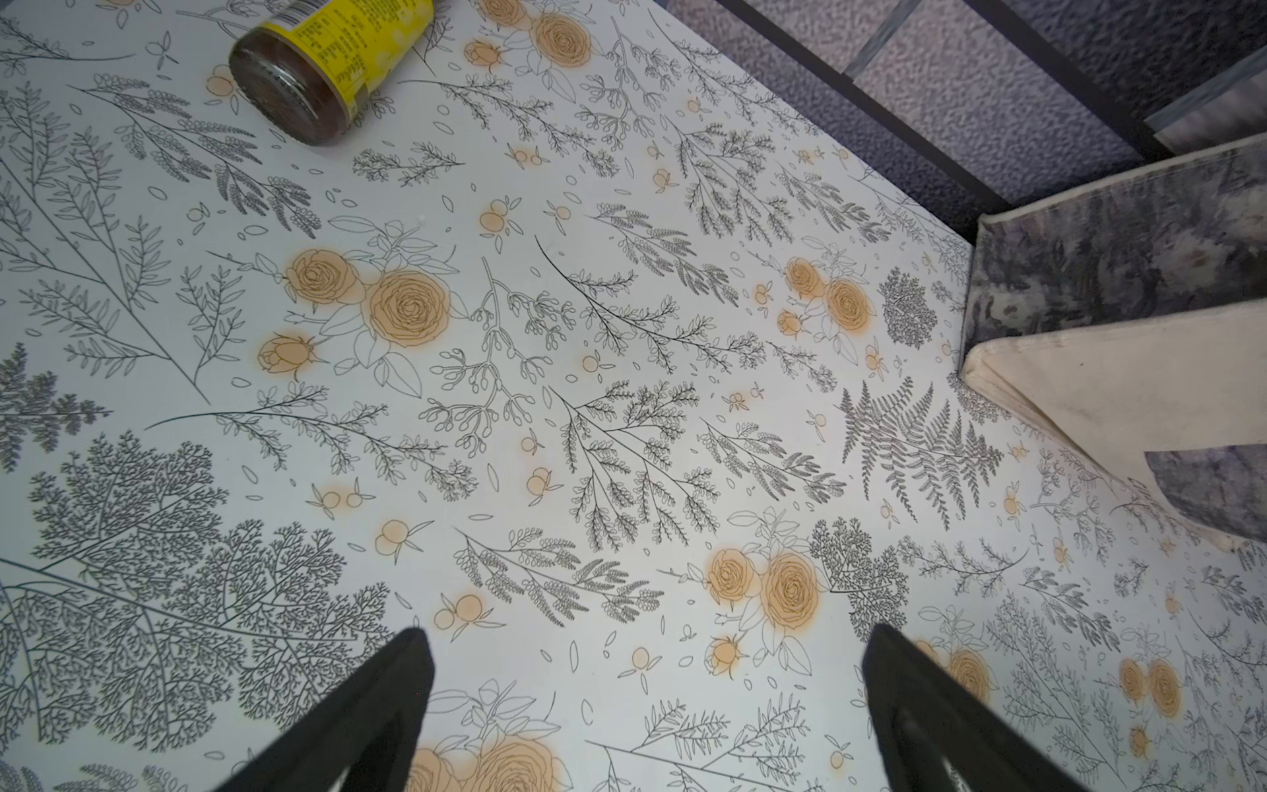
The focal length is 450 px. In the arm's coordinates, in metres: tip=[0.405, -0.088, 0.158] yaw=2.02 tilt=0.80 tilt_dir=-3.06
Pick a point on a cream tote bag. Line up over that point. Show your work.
Cream tote bag: pixel (1130, 356)
Going straight down, the gripper lands at: (540, 576)
Error right in the image ≈ 0.347 m
Error up in the image ≈ 0.119 m
Image right, in the arm's axes = (cos(yaw), sin(yaw)) = (cos(2.02), sin(2.02)) = (-0.434, 0.901)
Image up, in the arm's axes = (-sin(yaw), cos(yaw)) = (-0.901, -0.434)
Move = error right × image right + error up × image up = 0.347 × (-0.434, 0.901) + 0.119 × (-0.901, -0.434) = (-0.258, 0.261) m
Target = tip + move = (0.405, -0.088) + (-0.258, 0.261) = (0.147, 0.173) m
Distance to move = √((-0.258)² + 0.261²) = 0.367 m
Lined up already (within 0.02 m)? 0.367 ≥ 0.02, so no
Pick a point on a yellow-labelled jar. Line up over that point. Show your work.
Yellow-labelled jar: pixel (329, 63)
Going straight down, the gripper lands at: (540, 576)
Error right in the image ≈ -0.113 m
Error up in the image ≈ 0.212 m
Image right, in the arm's axes = (cos(yaw), sin(yaw)) = (cos(2.02), sin(2.02)) = (-0.434, 0.901)
Image up, in the arm's axes = (-sin(yaw), cos(yaw)) = (-0.901, -0.434)
Move = error right × image right + error up × image up = -0.113 × (-0.434, 0.901) + 0.212 × (-0.901, -0.434) = (-0.142, -0.194) m
Target = tip + move = (0.405, -0.088) + (-0.142, -0.194) = (0.263, -0.282) m
Distance to move = √((-0.142)² + (-0.194)²) = 0.240 m
Lined up already (within 0.02 m)? 0.240 ≥ 0.02, so no
